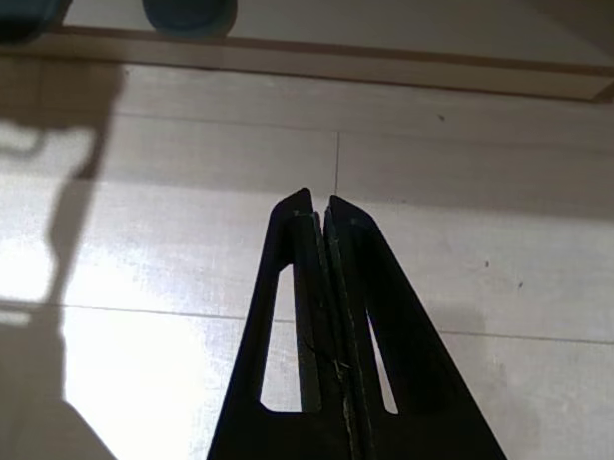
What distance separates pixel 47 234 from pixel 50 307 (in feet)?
0.232

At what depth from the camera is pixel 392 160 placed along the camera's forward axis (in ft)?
2.152

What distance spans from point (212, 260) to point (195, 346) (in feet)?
0.274

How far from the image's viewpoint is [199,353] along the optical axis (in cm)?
60.4

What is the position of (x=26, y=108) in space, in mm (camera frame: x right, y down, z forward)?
(-282, -123, 632)

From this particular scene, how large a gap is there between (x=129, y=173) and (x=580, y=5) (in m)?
0.459

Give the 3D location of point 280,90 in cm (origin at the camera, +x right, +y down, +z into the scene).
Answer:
(-2.8, -14.4, 65.8)

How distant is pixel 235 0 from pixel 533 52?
0.279 metres

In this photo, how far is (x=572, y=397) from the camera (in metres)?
0.628

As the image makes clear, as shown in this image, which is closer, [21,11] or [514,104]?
[21,11]

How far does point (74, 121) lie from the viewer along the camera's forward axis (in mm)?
634

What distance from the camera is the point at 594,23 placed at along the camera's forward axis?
61.8 cm

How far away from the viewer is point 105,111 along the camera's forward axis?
0.639 metres

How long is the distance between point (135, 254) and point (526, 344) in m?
0.388

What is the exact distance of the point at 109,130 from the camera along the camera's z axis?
25.03 inches

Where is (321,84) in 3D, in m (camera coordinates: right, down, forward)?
(0.014, -0.150, 0.662)

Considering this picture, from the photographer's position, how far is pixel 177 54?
622 millimetres

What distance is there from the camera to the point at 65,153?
62.8cm

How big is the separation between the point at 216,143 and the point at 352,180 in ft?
0.464
